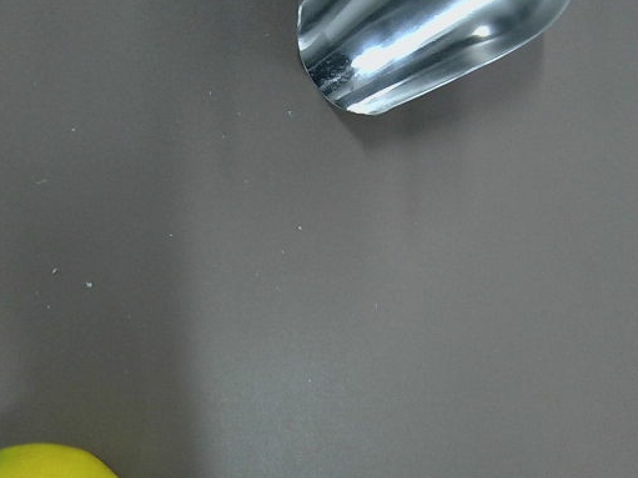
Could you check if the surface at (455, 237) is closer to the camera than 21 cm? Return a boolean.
False
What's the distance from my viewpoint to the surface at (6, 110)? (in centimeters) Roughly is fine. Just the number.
31
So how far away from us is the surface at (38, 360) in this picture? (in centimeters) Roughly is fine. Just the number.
32
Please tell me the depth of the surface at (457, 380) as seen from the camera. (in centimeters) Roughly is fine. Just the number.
34
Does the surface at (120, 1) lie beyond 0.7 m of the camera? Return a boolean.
False
